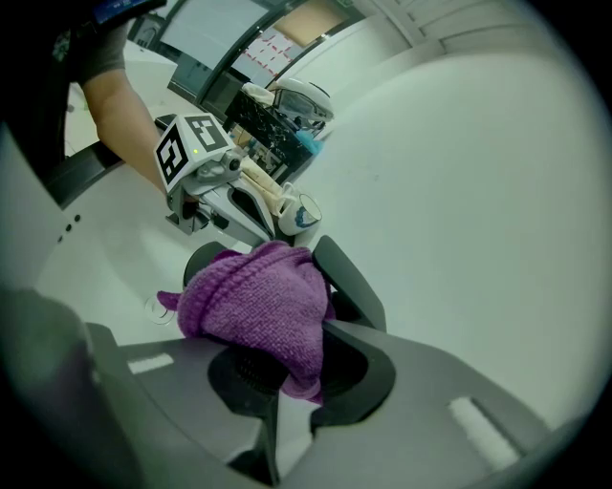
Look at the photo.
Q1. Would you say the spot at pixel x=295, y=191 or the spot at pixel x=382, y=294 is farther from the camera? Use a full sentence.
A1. Of the pair the spot at pixel x=295, y=191 and the spot at pixel x=382, y=294, the one farther out is the spot at pixel x=295, y=191.

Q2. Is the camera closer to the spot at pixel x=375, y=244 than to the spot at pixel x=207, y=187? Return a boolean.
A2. False

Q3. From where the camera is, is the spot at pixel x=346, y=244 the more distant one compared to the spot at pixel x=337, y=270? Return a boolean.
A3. True

